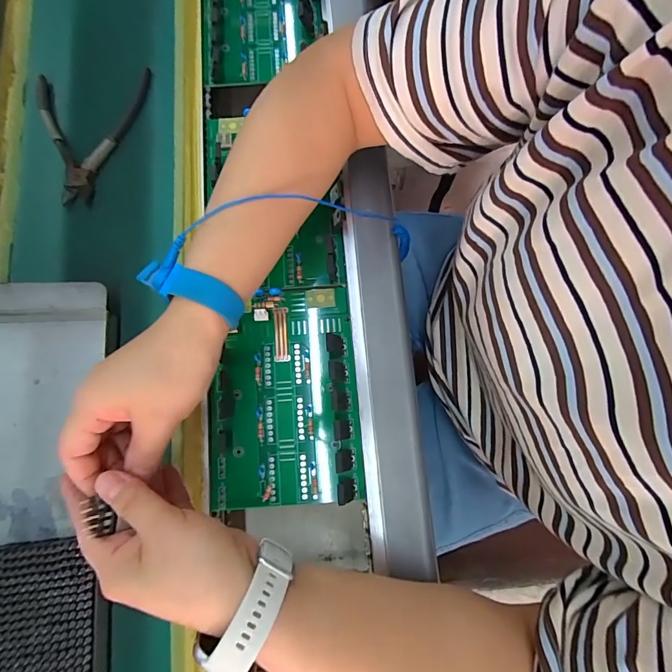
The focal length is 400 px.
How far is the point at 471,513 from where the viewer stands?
0.448m

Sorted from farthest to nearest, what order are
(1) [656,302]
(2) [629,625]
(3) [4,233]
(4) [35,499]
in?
(3) [4,233] > (4) [35,499] > (2) [629,625] > (1) [656,302]

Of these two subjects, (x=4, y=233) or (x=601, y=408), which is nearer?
(x=601, y=408)

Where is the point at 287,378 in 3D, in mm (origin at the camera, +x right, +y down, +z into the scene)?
(-41, 37, 341)

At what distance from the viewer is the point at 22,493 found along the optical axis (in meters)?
0.307

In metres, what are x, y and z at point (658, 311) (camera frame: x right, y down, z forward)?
(0.157, -0.012, 0.193)

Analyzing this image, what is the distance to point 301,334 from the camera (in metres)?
0.349

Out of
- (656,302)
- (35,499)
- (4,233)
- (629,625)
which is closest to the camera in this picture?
(656,302)

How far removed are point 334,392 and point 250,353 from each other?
82mm

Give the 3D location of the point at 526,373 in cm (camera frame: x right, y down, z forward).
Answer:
(12.0, 2.3, 25.1)

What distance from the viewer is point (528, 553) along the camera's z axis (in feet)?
1.823

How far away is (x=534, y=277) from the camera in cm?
24.1

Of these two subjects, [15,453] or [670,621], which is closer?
[670,621]

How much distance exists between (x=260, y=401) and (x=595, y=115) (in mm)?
288

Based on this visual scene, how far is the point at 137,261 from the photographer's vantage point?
1.296ft

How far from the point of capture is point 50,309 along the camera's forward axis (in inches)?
12.42

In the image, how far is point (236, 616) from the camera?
0.206 metres

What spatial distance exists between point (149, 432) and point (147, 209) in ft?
0.870

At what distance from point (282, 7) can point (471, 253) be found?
338mm

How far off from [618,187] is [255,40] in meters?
0.388

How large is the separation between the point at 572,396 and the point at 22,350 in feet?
1.335

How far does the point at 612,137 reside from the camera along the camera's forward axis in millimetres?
196
